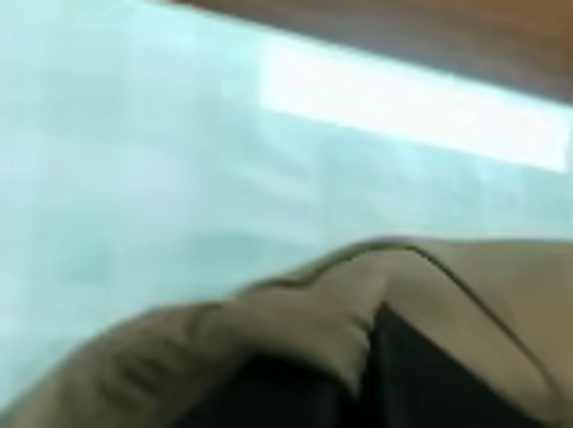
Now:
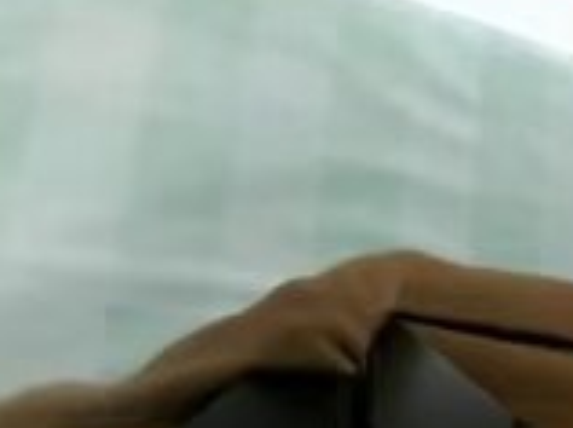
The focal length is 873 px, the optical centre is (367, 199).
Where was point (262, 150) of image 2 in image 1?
[138, 222]
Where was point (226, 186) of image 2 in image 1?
[109, 253]
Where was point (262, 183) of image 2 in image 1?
[140, 248]
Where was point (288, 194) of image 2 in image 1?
[163, 255]
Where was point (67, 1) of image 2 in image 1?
out of view
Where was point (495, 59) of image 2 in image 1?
[330, 135]
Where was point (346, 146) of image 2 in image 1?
[209, 214]
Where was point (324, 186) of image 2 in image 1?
[193, 247]
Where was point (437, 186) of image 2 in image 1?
[290, 240]
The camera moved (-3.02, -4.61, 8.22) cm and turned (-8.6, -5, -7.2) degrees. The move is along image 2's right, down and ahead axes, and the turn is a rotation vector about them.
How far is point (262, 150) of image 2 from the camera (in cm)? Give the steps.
In image 1: (138, 222)
Lens distortion: small
Corrected for the turn = (138, 222) rotated by (8.6, 5, 7.2) degrees = (223, 67)
Parallax in y = 67 - 150 = -83 px
Pixels from centre = 67 - 199 = -132 px
Depth = (focal length × move down - pixels from centre × move ahead) / parallax = (873 × (-4.61) - (-132) × 8.22) / (-83) = (-4024.53 - (-1085.04)) / (-83) = -2939.49 / (-83) = 35.4 cm
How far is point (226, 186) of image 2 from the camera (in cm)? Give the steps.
In image 1: (109, 253)
Lens distortion: small
Corrected for the turn = (109, 253) rotated by (8.6, 5, 7.2) degrees = (192, 95)
Parallax in y = 95 - 186 = -91 px
Pixels from centre = 95 - 199 = -104 px
Depth = (focal length × move down - pixels from centre × move ahead) / parallax = (873 × (-4.61) - (-104) × 8.22) / (-91) = (-4024.53 - (-854.88)) / (-91) = -3169.65 / (-91) = 34.8 cm
